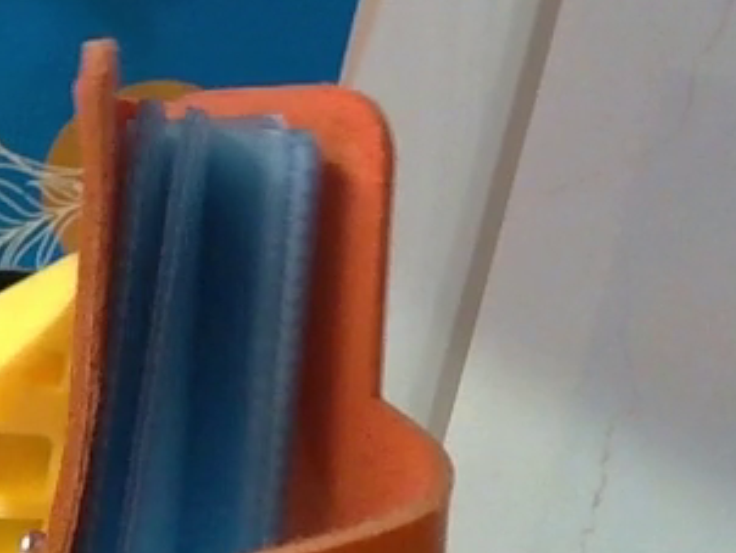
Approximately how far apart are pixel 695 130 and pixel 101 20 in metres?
0.390

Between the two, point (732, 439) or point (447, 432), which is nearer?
point (732, 439)

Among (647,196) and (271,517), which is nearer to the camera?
(271,517)

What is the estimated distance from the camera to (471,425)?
0.665 m

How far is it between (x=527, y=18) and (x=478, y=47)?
1.75 inches

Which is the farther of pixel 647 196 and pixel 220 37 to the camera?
pixel 220 37

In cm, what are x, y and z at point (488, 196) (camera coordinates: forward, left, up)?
(74.9, -9.0, 6.1)

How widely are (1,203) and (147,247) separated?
60.2 cm

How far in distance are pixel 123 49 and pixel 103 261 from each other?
1.992 ft

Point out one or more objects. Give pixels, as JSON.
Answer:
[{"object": "blue-grey sleeves", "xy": [203, 334]}]

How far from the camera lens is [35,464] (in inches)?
5.42

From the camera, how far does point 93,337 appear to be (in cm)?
8.7

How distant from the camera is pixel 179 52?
2.182 ft

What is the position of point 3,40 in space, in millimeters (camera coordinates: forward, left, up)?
(628, 247, 161)

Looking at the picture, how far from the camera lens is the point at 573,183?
610 millimetres

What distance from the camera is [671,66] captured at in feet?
1.765

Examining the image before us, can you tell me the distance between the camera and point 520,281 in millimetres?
648

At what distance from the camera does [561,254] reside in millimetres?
602
